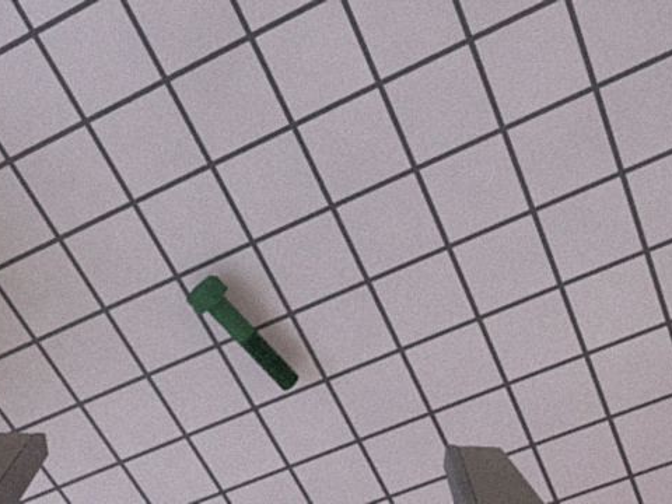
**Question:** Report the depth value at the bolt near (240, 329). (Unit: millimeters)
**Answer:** 132 millimetres

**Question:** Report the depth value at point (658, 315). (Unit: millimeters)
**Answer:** 141 millimetres

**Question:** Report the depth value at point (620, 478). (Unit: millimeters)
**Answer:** 156 millimetres

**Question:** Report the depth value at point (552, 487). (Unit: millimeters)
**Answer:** 157 millimetres

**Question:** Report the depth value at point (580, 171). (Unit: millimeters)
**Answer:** 129 millimetres

